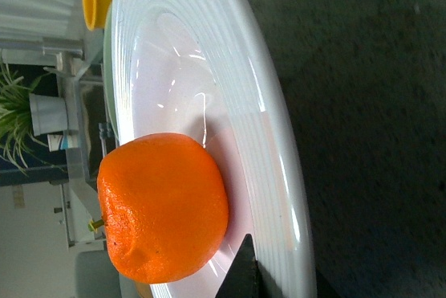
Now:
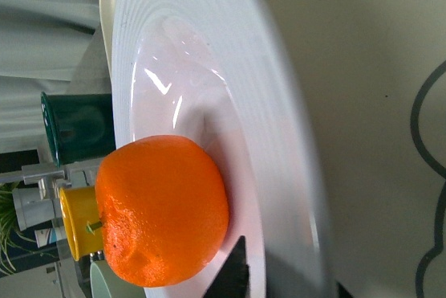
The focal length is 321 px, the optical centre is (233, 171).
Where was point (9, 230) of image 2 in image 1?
[23, 132]
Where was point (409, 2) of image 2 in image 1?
out of view
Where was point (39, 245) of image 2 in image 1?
[51, 149]
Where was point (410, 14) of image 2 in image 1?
out of view
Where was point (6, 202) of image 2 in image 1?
[22, 101]
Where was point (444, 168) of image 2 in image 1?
out of view
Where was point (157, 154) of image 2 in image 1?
moved
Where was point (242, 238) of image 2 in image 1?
on the gripper
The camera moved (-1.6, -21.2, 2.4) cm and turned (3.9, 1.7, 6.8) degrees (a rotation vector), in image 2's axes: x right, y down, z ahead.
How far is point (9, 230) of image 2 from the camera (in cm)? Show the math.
In image 1: (23, 132)
Lens distortion: small
Corrected for the turn = (23, 132) rotated by (-3.9, -1.7, -6.8) degrees = (8, 179)
Parallax in y = 179 − 230 = -51 px
Pixels from centre = 179 − 171 = 8 px
Depth = (focal length × move down − pixels from centre × move ahead) / parallax = (321 × (-21.2) − 8 × 2.4) / (-51) = (-6805.2 − 19.2) / (-51) = -6824.4 / (-51) = 133.8 cm
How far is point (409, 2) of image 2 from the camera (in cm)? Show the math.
In image 1: out of view, so can't triangulate
Depth by eye ≈ 7.4 cm
